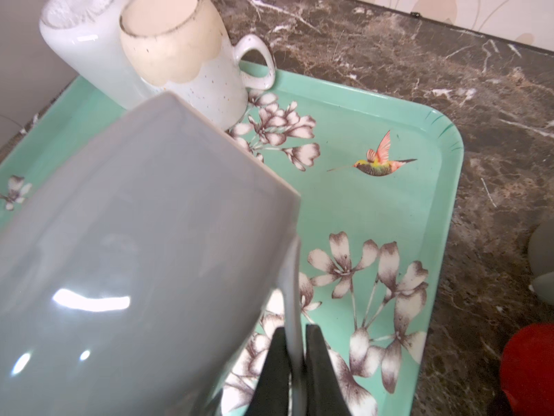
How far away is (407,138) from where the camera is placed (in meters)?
0.22

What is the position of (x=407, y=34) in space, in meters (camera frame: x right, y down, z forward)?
(0.160, -0.198, 0.268)

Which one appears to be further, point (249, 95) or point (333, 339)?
point (249, 95)

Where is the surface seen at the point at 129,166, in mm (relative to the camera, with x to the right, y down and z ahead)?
(-33, -9, 57)

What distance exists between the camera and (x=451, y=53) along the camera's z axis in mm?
247

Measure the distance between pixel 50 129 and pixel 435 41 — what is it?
0.47 metres

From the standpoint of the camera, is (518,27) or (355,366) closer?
(355,366)

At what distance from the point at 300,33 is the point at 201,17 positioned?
16.4cm

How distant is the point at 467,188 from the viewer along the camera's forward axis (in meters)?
0.20

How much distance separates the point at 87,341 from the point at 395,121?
26.2cm

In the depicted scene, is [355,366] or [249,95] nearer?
[355,366]

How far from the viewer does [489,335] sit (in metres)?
0.16

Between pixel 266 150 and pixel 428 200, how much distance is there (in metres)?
0.16

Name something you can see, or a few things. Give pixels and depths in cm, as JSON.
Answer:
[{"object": "mug", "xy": [128, 269], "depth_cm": 5.2}]

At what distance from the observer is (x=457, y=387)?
0.15 m

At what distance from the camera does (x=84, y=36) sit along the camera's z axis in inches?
8.66

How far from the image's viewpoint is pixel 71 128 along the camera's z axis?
310 mm

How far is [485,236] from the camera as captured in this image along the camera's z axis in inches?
7.08
